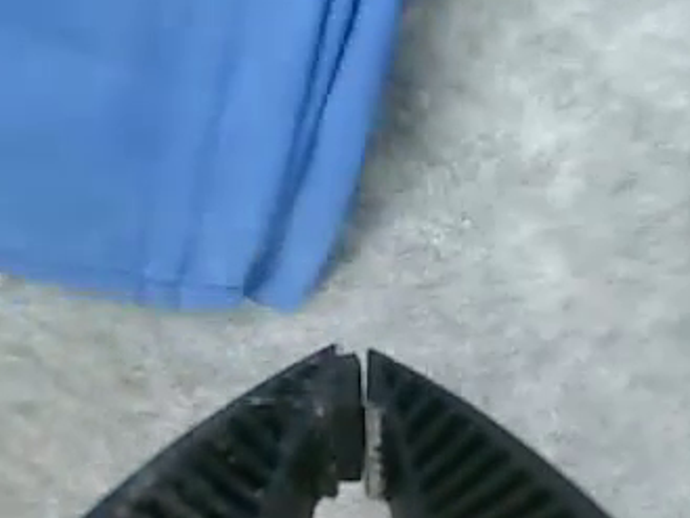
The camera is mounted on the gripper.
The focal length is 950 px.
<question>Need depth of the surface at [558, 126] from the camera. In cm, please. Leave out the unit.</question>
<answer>16.9</answer>
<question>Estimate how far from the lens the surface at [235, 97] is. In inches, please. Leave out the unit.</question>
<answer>6.8</answer>
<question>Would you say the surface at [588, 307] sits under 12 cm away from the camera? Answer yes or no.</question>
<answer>no</answer>
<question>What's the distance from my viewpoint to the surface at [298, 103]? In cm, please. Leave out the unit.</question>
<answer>17.1</answer>
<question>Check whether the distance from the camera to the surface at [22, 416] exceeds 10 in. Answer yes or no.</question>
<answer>no</answer>
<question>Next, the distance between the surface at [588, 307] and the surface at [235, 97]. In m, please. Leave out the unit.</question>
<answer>0.078</answer>
